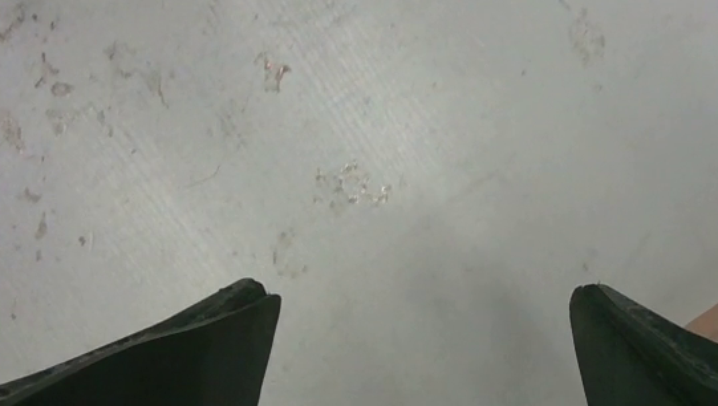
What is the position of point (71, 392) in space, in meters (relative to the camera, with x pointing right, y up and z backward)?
(-0.038, -0.025, -0.080)

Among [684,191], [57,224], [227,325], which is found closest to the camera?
[227,325]

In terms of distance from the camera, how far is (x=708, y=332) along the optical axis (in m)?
0.263

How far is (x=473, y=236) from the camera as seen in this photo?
291mm

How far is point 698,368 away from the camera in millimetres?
81

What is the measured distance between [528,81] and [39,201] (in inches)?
10.03

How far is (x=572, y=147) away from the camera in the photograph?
28.8 centimetres

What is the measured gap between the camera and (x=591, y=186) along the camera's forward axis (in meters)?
0.287

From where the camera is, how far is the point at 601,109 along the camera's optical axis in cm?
28.7

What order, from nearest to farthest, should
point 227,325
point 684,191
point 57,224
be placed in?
point 227,325 → point 684,191 → point 57,224

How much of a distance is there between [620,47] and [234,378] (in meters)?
0.260

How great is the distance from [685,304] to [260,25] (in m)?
0.262

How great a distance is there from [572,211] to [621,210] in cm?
2.6

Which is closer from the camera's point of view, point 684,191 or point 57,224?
point 684,191

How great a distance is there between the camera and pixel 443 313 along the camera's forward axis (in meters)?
0.291

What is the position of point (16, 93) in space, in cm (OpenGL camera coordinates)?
(-16.9, 5.4, -31.1)

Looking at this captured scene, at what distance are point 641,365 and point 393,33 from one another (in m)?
0.235

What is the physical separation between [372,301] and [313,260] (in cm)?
3.6

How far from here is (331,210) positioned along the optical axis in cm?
29.7

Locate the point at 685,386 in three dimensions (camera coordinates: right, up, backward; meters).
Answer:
(0.048, -0.027, -0.078)

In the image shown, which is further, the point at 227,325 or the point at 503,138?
the point at 503,138

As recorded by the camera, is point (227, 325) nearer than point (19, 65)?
Yes

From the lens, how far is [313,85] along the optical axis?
300mm
